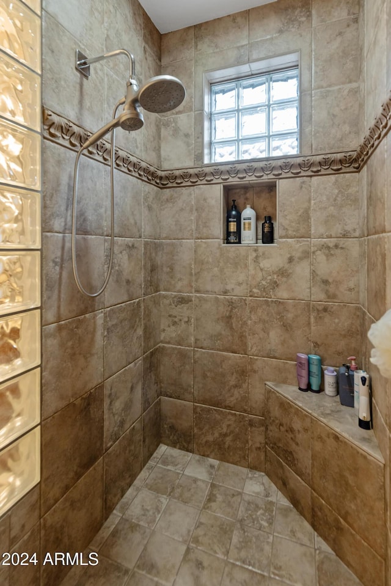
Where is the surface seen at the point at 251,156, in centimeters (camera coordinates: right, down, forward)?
(34, -83, 170)

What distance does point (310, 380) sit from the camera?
1485 millimetres

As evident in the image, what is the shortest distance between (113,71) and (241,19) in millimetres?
874

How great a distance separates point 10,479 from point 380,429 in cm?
129

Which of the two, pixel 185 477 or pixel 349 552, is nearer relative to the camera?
pixel 349 552

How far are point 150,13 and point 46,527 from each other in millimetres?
2466

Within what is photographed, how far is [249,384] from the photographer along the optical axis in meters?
1.62

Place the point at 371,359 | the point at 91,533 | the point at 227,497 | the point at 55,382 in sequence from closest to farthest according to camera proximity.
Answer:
the point at 371,359
the point at 55,382
the point at 91,533
the point at 227,497

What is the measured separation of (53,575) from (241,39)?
8.64ft

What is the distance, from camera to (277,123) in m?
1.66

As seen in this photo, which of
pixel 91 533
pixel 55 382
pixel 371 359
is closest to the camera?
pixel 371 359

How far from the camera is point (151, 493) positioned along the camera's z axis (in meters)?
1.46

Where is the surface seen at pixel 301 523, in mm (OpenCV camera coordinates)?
(490, 1065, 1294)

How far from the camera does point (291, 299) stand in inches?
60.2

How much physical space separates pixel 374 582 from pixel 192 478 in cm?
86

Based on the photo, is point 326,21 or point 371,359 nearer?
point 371,359

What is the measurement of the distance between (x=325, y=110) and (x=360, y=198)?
492 millimetres

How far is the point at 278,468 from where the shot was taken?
4.90 ft

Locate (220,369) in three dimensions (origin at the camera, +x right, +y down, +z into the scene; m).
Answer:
(0.15, 0.46, 1.68)

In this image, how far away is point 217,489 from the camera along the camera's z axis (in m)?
1.49

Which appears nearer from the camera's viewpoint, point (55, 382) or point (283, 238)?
point (55, 382)

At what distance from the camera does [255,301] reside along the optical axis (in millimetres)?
1598

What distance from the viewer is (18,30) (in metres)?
0.86
